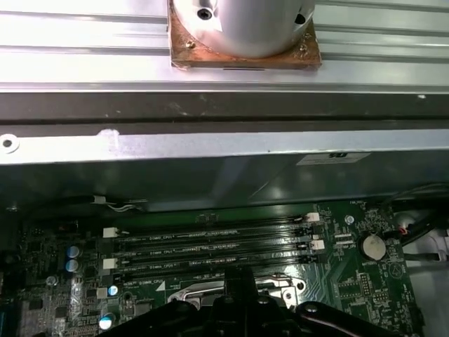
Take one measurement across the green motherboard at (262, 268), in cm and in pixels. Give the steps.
True size ≈ 29.0 cm
Opposite edges: (24, 269), (406, 268)
Size in the image = sqrt((406 - 24)^2 + (269 - 268)^2) = 382 px
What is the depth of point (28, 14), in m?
0.268
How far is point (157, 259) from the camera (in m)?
0.200
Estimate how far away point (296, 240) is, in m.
0.217
